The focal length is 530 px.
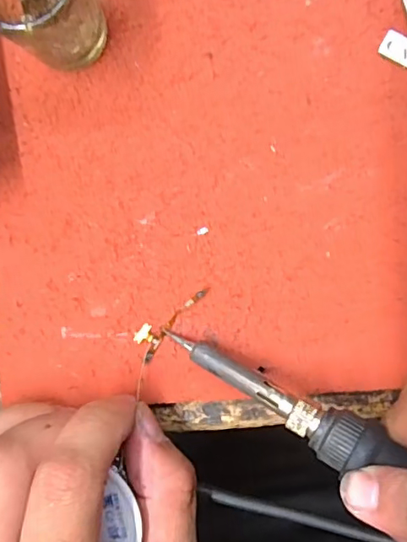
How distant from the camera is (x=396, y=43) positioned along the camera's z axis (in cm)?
18.9

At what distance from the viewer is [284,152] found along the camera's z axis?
0.197 m

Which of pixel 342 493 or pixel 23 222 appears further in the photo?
pixel 23 222

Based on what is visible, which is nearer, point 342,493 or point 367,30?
point 342,493

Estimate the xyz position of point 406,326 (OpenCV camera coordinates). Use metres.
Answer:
(0.077, 0.021, 0.197)

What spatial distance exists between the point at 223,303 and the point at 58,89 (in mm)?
98

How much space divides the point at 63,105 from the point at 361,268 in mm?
125

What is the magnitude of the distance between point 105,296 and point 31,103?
0.075 m

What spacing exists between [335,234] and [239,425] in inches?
3.29

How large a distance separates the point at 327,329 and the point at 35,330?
0.363 ft

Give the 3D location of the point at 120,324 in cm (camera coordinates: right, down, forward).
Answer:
(-3.1, 2.0, 20.4)

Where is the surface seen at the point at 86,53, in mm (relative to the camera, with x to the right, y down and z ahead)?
(-39, -73, 187)

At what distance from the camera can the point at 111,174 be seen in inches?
7.94

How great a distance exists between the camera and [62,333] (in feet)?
0.675

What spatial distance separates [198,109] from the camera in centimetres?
19.8

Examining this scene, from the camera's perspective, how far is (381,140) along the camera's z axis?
0.637ft

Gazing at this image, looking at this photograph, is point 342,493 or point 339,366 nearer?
point 342,493

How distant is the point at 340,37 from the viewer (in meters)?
0.193

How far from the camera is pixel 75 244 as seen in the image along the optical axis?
20.4cm

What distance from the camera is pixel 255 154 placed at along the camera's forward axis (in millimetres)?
198

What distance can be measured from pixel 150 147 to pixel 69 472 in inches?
4.54
